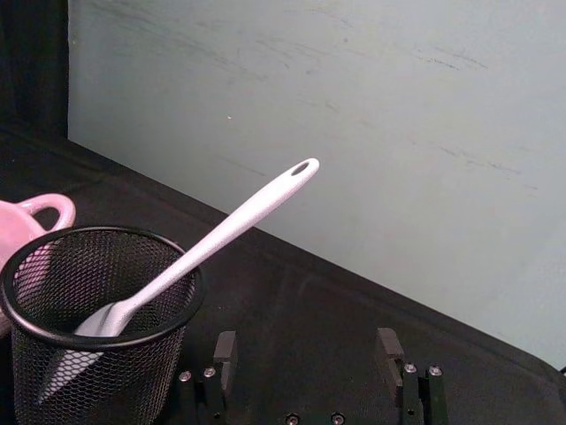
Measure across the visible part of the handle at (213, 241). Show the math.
Real span ≈ 13.6 cm
Edge pixels: (132, 305), (317, 160)
Span in pixels = sqrt((317 - 132)^2 + (305 - 160)^2) = 235 px
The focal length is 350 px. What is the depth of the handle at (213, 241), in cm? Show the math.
Distance from the camera = focal length * real span / span in pixels = 350 * 13.6 / 235 = 20.3 cm
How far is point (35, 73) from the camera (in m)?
0.758
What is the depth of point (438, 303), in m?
0.747
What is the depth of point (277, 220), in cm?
79.3
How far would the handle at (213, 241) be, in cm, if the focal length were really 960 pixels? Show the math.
Distance from the camera = focal length * real span / span in pixels = 960 * 13.6 / 235 = 55.6 cm
